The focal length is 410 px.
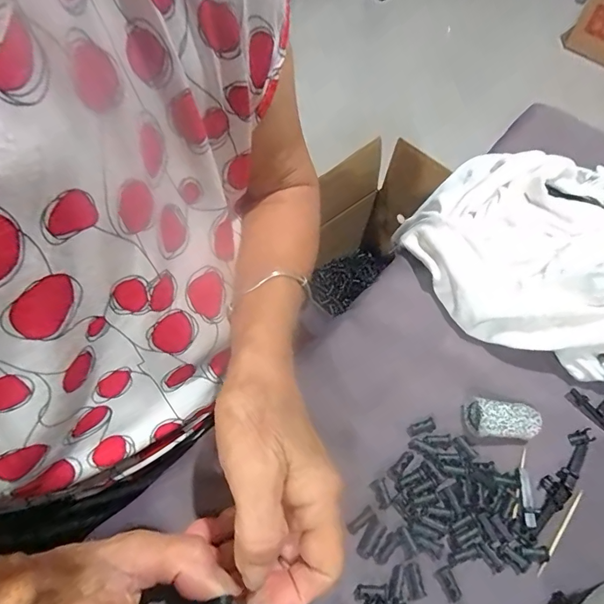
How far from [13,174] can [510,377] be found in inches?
11.62

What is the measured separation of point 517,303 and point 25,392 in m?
0.297

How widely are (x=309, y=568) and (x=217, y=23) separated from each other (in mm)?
258

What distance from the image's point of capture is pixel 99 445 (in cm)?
27.1

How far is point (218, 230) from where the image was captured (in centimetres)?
25.3

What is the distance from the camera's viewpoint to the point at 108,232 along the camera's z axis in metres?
0.202

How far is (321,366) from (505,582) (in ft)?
0.549

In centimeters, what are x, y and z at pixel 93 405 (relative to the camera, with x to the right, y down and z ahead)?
(-12.5, 6.4, 25.5)

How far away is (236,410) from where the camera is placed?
0.621 feet

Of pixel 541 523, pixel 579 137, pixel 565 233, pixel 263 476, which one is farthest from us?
pixel 579 137

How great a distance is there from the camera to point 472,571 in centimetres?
21.3

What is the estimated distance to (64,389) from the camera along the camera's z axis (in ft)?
0.744

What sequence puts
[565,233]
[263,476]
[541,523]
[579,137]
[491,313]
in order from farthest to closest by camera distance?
[579,137] > [565,233] > [491,313] > [541,523] > [263,476]

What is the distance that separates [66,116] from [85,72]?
0.060ft

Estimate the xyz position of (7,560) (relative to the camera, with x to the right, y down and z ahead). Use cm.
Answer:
(-13.6, 12.1, 19.0)

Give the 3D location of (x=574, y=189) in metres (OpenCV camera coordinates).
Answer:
(0.238, -0.097, 0.354)

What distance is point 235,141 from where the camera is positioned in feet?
0.830

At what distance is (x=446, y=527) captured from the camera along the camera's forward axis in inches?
8.72

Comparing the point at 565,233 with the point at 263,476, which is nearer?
the point at 263,476

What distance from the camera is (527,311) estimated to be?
27.0 cm

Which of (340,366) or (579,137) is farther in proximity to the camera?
(579,137)

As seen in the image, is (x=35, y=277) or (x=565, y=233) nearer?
(x=35, y=277)

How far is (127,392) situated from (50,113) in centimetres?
16.3
